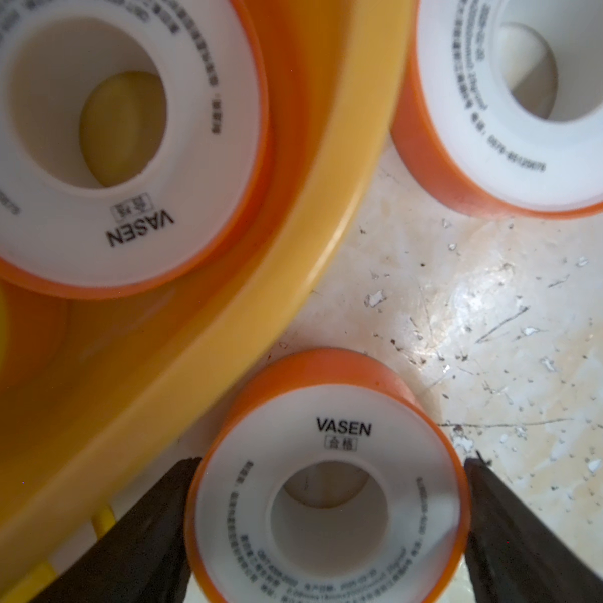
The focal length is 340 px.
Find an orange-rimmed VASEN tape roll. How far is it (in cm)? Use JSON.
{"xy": [329, 495], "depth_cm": 10.5}
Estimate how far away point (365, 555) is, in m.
0.087
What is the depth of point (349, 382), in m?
0.080
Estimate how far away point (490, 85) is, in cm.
7.2
